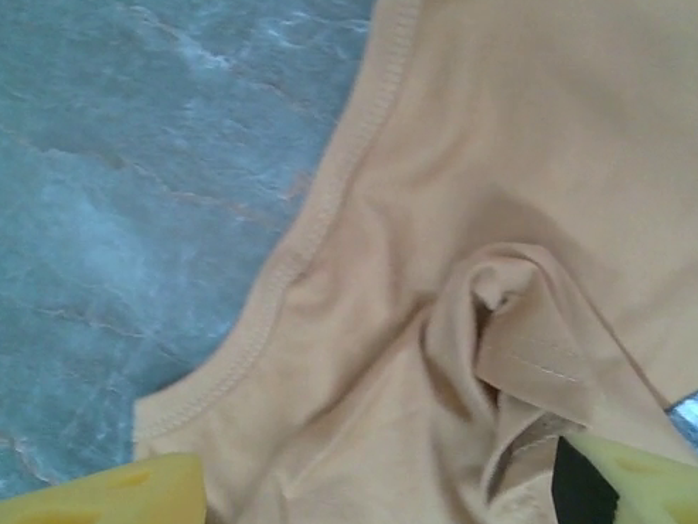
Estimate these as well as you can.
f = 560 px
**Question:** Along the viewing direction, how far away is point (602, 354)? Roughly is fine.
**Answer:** 168 millimetres

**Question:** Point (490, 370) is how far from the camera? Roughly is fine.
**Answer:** 176 millimetres

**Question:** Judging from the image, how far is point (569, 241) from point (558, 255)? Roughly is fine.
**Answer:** 5 millimetres

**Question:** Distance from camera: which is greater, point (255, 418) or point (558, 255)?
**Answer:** point (255, 418)

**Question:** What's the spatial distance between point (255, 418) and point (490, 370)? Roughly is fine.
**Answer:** 83 millimetres

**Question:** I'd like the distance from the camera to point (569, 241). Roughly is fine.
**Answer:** 167 millimetres

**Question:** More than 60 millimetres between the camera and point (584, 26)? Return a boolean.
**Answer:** true

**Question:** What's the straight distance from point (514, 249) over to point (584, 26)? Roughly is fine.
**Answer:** 69 millimetres

